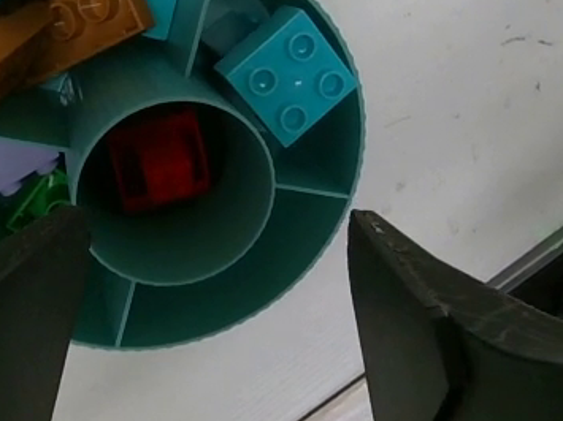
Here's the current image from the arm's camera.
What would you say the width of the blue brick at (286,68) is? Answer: ~1.2 inches.
